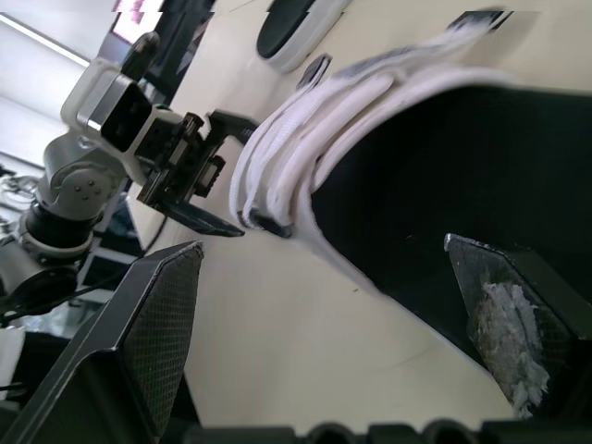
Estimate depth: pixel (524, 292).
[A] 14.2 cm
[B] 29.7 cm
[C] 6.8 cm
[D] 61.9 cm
[C]
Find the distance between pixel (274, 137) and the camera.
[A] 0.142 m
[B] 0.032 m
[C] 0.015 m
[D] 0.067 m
[A]
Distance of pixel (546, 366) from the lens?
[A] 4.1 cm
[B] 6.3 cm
[B]
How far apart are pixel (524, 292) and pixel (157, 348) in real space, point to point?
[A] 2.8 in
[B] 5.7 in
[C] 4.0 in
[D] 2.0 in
[A]
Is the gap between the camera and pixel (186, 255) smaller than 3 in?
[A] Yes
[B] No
[B]
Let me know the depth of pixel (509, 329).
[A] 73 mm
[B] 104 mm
[A]
